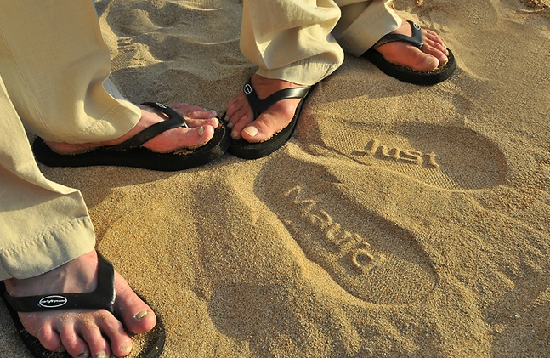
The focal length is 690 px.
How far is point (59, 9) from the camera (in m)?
0.76
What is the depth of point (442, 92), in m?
1.04
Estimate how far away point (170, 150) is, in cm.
92.6
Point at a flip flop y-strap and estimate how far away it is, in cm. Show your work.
Location: (72, 298)
Opposite edges: (14, 309), (113, 285)
Size in the image = sqrt((113 - 14)^2 + (309 - 285)^2) = 102 px
Physical size: about 11.3 cm
Distance from the camera = focal length * physical size / size in the image = 690 * 11.3 / 102 = 76.4 cm
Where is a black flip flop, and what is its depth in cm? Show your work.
Location: (141, 153)
Opposite edges: (36, 156), (228, 143)
Size in the image = sqrt((228 - 36)^2 + (156 - 143)^2) = 192 px
Physical size: about 26.0 cm
Distance from the camera = focal length * physical size / size in the image = 690 * 26.0 / 192 = 93.4 cm
